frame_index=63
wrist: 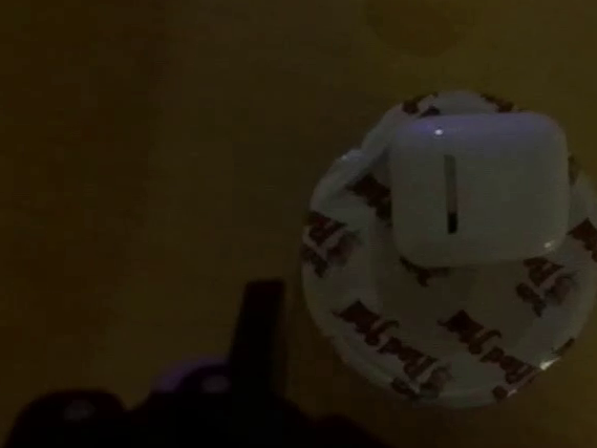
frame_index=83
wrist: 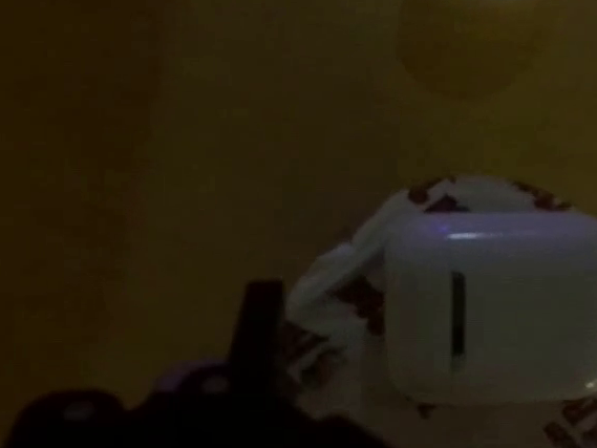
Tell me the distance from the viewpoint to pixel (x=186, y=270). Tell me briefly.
The depth is 0.267 m.
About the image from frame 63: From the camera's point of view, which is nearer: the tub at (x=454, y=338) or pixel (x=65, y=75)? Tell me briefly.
the tub at (x=454, y=338)
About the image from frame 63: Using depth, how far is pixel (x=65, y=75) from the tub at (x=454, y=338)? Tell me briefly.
Somewhere around 0.177 m.
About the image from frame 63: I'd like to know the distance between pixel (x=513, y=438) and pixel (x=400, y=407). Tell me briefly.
I'd say 0.053 m.
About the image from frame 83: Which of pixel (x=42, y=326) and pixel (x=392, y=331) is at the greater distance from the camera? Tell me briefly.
The more distant is pixel (x=42, y=326).
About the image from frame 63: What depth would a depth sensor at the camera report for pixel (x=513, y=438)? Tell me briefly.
0.328 m from the camera.
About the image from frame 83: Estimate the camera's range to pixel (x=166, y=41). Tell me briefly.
About 0.261 m from the camera.
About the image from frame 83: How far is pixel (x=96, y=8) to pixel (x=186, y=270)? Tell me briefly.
About 0.091 m, straight-line.
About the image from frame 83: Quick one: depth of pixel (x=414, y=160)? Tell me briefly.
Its depth is about 0.264 m.
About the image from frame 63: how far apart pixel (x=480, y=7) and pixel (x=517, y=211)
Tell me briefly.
That's roughly 0.131 m.
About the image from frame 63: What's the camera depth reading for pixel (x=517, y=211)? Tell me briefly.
Close to 0.221 m.
